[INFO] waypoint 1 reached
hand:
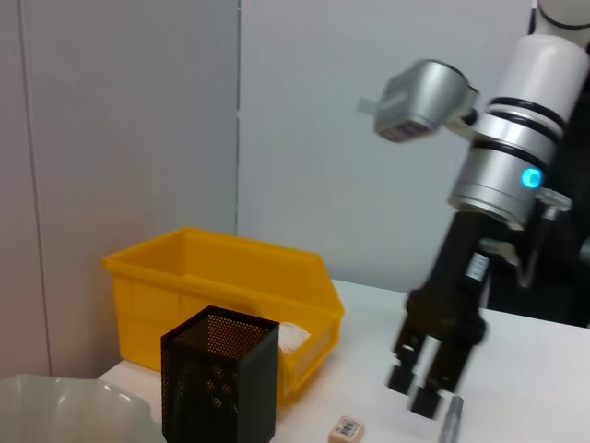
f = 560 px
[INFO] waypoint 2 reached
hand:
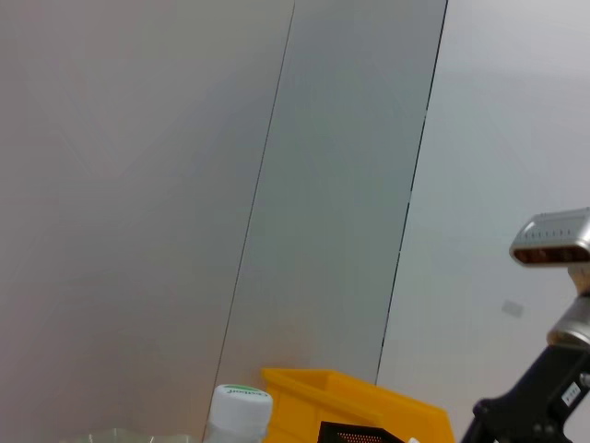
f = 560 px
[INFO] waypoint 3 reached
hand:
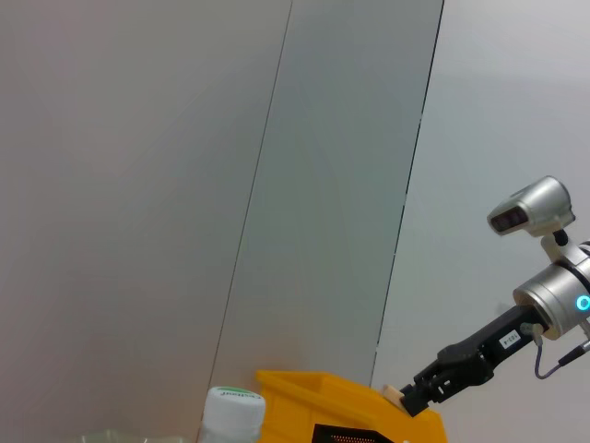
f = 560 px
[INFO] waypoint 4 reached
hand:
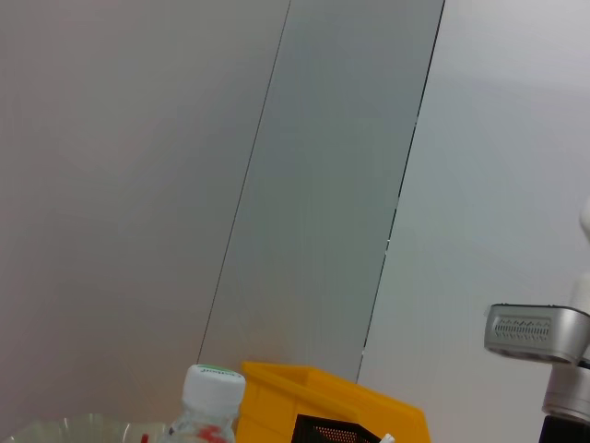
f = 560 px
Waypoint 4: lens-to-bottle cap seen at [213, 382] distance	29 centimetres
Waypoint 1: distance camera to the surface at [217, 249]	66 centimetres
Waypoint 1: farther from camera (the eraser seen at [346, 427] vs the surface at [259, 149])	the surface at [259, 149]
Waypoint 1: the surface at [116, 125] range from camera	61 centimetres
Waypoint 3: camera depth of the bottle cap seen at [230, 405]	29 centimetres
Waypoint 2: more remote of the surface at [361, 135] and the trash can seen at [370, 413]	the surface at [361, 135]
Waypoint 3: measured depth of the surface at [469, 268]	95 centimetres
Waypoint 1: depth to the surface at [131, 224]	66 centimetres
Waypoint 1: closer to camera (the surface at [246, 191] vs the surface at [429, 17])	the surface at [429, 17]
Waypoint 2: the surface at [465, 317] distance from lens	94 centimetres
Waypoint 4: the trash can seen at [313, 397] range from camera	62 centimetres
